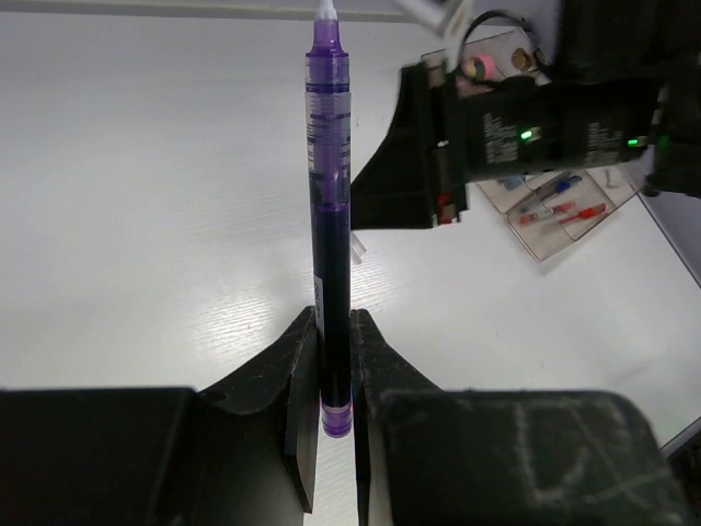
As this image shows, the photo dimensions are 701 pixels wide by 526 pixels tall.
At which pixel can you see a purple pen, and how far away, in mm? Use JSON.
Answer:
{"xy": [328, 208], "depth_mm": 100}

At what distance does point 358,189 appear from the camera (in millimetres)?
290

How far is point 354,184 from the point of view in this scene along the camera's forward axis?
29.1 centimetres

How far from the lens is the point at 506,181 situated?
582 millimetres

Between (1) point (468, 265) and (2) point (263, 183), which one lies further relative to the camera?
(1) point (468, 265)

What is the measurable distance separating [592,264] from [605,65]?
0.44 meters

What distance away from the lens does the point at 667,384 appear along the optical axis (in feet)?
1.78

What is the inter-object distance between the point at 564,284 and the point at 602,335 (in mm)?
79

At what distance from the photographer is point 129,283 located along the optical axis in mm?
374

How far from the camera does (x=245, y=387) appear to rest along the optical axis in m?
0.08

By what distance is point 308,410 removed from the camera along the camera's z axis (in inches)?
3.90

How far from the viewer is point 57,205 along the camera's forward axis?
0.38 metres

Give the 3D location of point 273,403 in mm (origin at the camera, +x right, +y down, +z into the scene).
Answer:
(-12, 21, 66)

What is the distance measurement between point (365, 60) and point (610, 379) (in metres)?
0.53

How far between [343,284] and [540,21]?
961 mm

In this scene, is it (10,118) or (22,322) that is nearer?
(22,322)

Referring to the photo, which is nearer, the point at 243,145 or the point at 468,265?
the point at 243,145

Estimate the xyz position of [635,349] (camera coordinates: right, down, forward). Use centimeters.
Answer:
(36.6, 10.3, 55.0)
